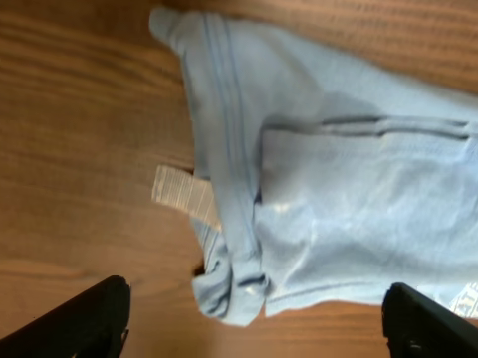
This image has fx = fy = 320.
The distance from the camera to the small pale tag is 19.8 cm.
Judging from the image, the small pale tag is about 4.0 cm long.
